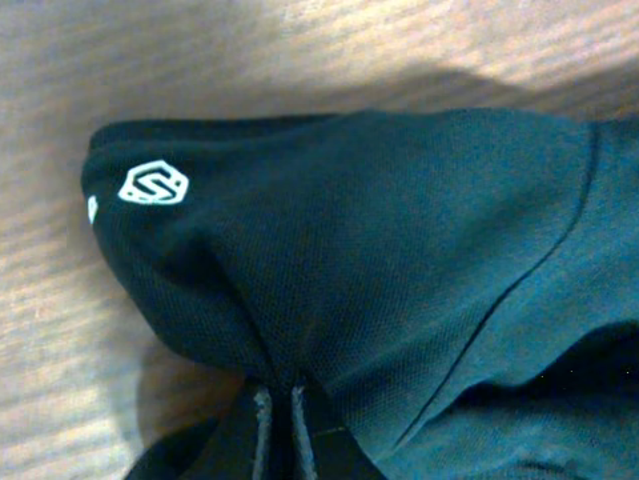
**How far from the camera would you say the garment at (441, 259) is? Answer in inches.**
About 5.5 in

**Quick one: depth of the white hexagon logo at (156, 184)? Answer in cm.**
About 13.5 cm

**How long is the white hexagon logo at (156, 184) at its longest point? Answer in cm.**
About 2.0 cm

